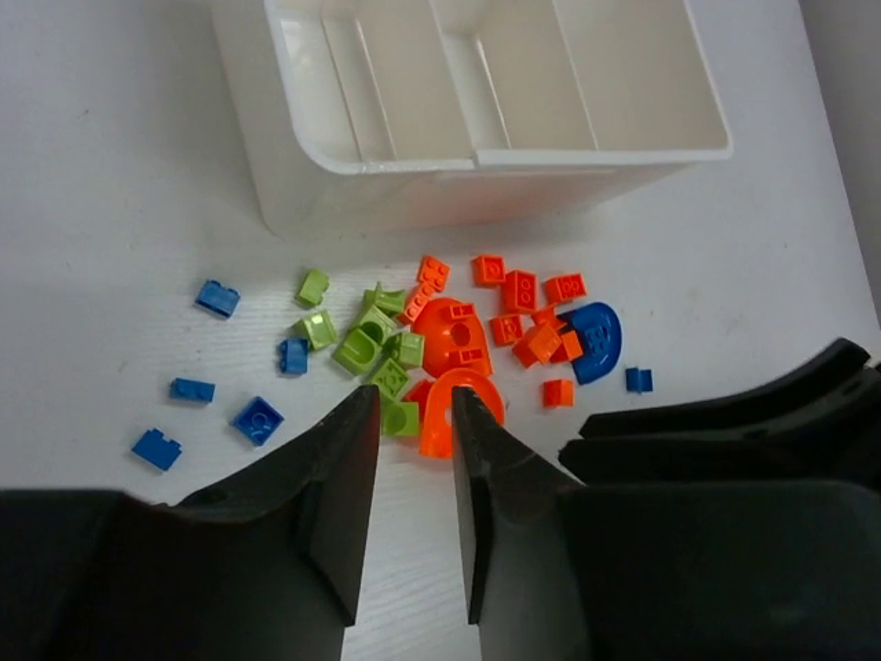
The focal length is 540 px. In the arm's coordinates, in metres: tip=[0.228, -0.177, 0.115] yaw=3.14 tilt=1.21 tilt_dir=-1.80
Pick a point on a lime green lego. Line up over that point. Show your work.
Lime green lego: pixel (317, 281)
Going straight down, the gripper lands at: (301, 431)
Error right in the picture ≈ 0.001 m
Error up in the picture ≈ 0.071 m
Picture right, in the arm's axes = (cos(yaw), sin(yaw)) = (cos(3.14), sin(3.14)) = (-1.000, 0.002)
Picture up, in the arm's axes = (-sin(yaw), cos(yaw)) = (-0.002, -1.000)
Move = error right * picture right + error up * picture up = 0.001 * (-1.000, 0.002) + 0.071 * (-0.002, -1.000) = (-0.001, -0.071) m
Target = tip + move = (0.228, -0.177) + (-0.001, -0.071) = (0.227, -0.248) m
Length of the move = sqrt((-0.001)^2 + (-0.071)^2) = 0.071 m
Lined up before the move (within 0.02 m)? 0.071 >= 0.02, so no
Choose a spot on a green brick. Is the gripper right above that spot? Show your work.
Green brick: pixel (317, 327)
Going straight down, the gripper lands at: (301, 431)
Error right in the picture ≈ 0.000 m
Error up in the picture ≈ 0.046 m
Picture right, in the arm's axes = (cos(yaw), sin(yaw)) = (cos(3.14), sin(3.14)) = (-1.000, 0.002)
Picture up, in the arm's axes = (-sin(yaw), cos(yaw)) = (-0.002, -1.000)
Move = error right * picture right + error up * picture up = 0.000 * (-1.000, 0.002) + 0.046 * (-0.002, -1.000) = (0.000, -0.046) m
Target = tip + move = (0.228, -0.177) + (0.000, -0.046) = (0.228, -0.223) m
Length of the move = sqrt(0.000^2 + (-0.046)^2) = 0.046 m
Lined up (within 0.02 m)? 0.046 >= 0.02, so no
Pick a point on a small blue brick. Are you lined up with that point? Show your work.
Small blue brick: pixel (215, 296)
Going straight down, the gripper lands at: (301, 431)
Error right in the picture ≈ -0.044 m
Error up in the picture ≈ 0.055 m
Picture right, in the arm's axes = (cos(yaw), sin(yaw)) = (cos(3.14), sin(3.14)) = (-1.000, 0.002)
Picture up, in the arm's axes = (-sin(yaw), cos(yaw)) = (-0.002, -1.000)
Move = error right * picture right + error up * picture up = -0.044 * (-1.000, 0.002) + 0.055 * (-0.002, -1.000) = (0.044, -0.055) m
Target = tip + move = (0.228, -0.177) + (0.044, -0.055) = (0.272, -0.232) m
Length of the move = sqrt(0.044^2 + (-0.055)^2) = 0.070 m
Lined up (within 0.02 m)? 0.070 >= 0.02, so no
